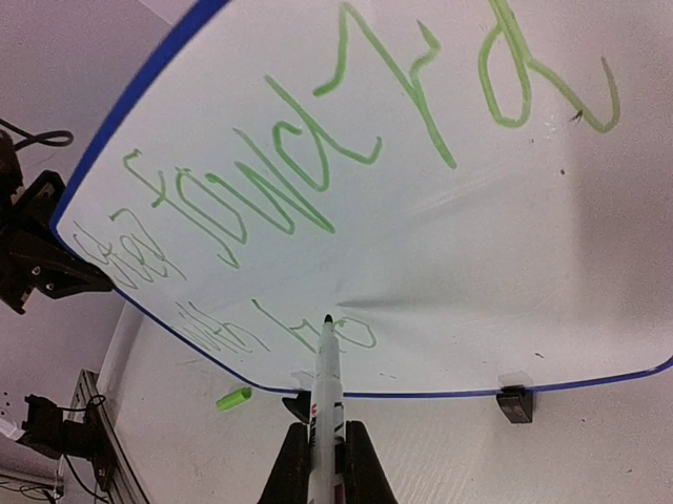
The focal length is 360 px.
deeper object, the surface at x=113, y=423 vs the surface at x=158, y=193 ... The surface at x=113, y=423
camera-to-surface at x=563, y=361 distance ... 14 centimeters
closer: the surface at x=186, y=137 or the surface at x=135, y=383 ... The surface at x=186, y=137
